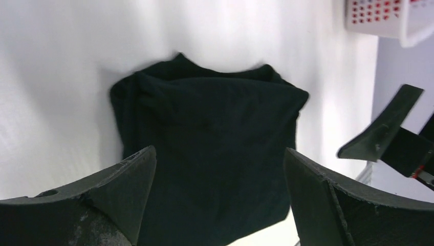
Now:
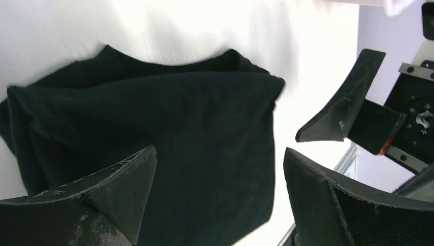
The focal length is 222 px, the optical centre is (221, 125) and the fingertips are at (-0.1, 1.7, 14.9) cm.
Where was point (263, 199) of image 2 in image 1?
[282, 196]
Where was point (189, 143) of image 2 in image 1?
[227, 135]
